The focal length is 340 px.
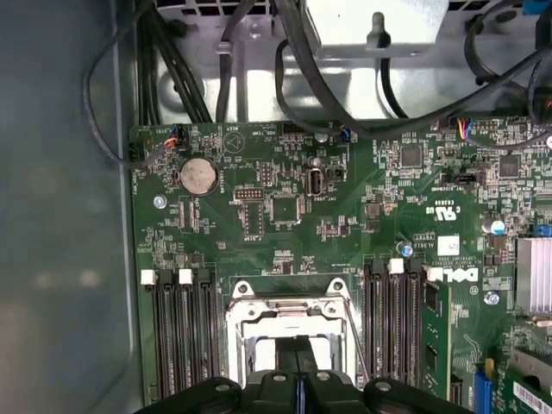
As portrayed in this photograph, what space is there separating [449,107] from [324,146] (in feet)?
0.232

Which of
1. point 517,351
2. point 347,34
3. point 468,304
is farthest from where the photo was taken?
point 468,304

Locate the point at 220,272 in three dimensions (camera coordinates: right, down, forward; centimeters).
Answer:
(-3.2, 3.6, 20.1)

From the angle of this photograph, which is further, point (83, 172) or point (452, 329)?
point (452, 329)

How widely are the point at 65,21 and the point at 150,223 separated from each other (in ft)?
0.346

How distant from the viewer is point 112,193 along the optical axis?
0.181 meters

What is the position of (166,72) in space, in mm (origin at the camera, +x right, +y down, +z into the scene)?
(-66, -84, 209)

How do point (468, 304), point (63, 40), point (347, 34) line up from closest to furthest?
point (347, 34), point (63, 40), point (468, 304)

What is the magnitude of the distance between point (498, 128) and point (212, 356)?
215 millimetres

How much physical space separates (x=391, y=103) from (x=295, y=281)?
0.119 m

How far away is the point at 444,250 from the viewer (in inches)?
7.93

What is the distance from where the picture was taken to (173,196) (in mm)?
198

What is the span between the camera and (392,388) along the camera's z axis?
0.100 m

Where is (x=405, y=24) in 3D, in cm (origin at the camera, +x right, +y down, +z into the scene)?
(4.4, -6.2, 11.4)

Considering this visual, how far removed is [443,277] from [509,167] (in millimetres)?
75

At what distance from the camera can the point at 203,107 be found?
0.205 m

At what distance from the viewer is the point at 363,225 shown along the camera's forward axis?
0.657 feet

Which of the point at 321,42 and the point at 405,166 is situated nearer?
the point at 321,42

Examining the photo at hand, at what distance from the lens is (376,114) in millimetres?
209

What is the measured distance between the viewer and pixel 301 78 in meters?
0.208

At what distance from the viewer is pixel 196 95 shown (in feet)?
0.668

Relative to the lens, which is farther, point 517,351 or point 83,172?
point 517,351

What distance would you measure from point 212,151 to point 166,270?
0.071 meters
